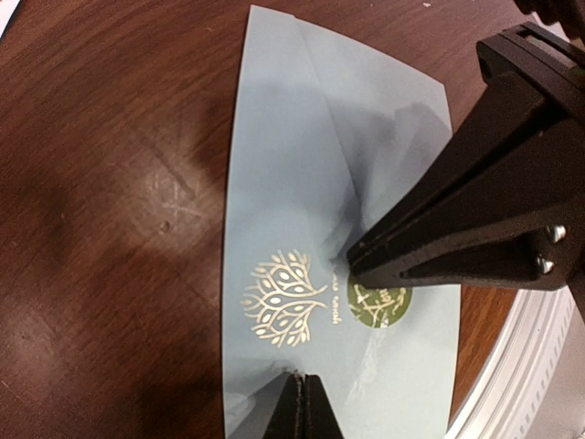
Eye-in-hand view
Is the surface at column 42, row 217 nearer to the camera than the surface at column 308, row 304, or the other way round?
the surface at column 42, row 217
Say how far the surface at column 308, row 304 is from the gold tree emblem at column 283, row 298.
approximately 0.9 cm
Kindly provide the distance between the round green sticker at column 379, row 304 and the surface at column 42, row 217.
approximately 11.9 cm
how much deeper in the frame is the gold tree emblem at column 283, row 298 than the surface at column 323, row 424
approximately 3.3 cm
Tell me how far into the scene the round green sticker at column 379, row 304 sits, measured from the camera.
approximately 11.3 cm
